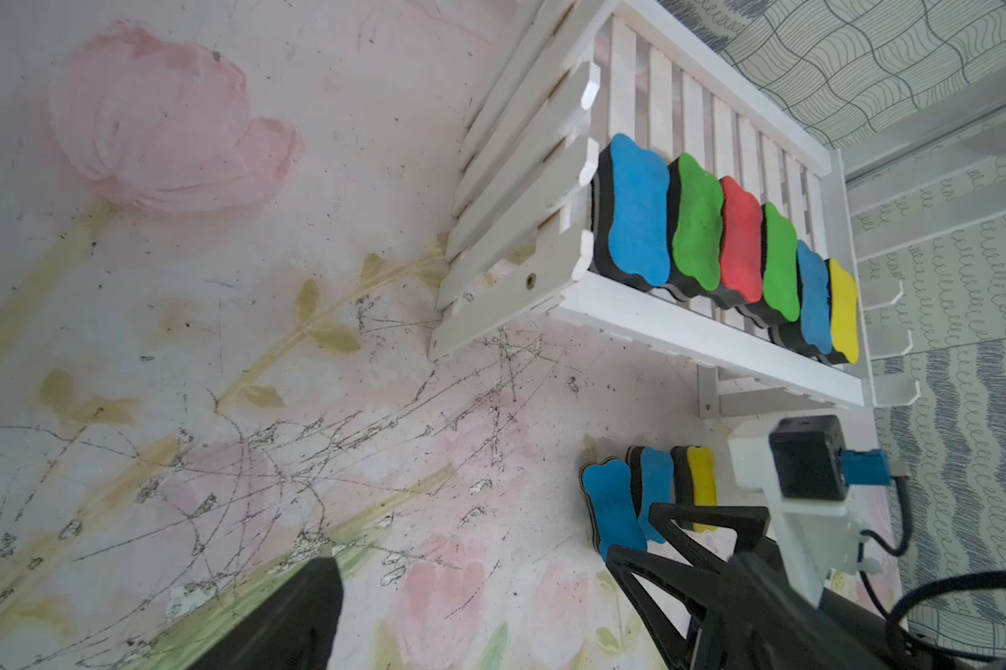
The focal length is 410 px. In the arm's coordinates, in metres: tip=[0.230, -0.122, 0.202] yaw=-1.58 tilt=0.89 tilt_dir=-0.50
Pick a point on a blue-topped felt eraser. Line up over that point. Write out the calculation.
Blue-topped felt eraser: pixel (633, 178)
Spot straight below the gripper: (380, 518)
Offset right in the image ≈ 0.073 m
Offset up in the image ≈ 0.153 m
Image right, in the arm's axes = (cos(yaw), sin(yaw)) = (cos(-1.58), sin(-1.58)) = (-0.009, -1.000)
Image up, in the arm's axes = (-sin(yaw), cos(yaw)) = (1.000, -0.009)
Move = offset right · image right + offset up · image up = 0.073 · (-0.009, -1.000) + 0.153 · (1.000, -0.009) = (0.152, -0.074) m
New position = tip + move = (0.230, -0.122) + (0.152, -0.074) = (0.382, -0.196) m
Distance to move = √(0.152² + (-0.074)²) = 0.169 m
Lined up to begin with (within 0.02 m)? 0.169 ≥ 0.02, so no
